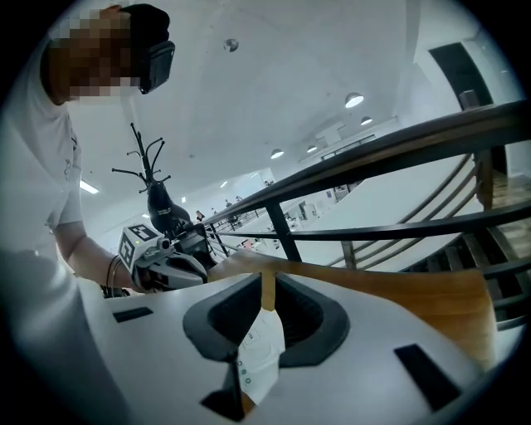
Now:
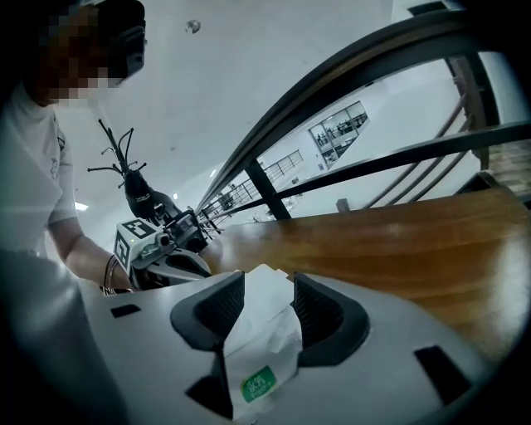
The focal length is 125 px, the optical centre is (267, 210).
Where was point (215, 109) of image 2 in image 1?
[238, 126]
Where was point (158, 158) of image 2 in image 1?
[176, 162]
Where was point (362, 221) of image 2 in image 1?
[358, 280]
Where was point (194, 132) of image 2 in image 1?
[214, 144]
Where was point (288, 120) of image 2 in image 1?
[314, 185]
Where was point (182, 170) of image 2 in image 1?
[197, 178]
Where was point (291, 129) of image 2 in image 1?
[315, 191]
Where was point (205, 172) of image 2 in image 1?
[218, 182]
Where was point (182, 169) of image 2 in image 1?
[197, 177]
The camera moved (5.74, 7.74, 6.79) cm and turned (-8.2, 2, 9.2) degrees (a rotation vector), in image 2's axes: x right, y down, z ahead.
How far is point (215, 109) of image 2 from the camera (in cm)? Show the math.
Match in image 1: (238, 126)
Lens distortion: too large to triangulate
Depth ≈ 300.3 cm
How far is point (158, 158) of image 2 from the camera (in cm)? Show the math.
Match in image 1: (176, 162)
Lens distortion: too large to triangulate
Depth ≈ 283.9 cm
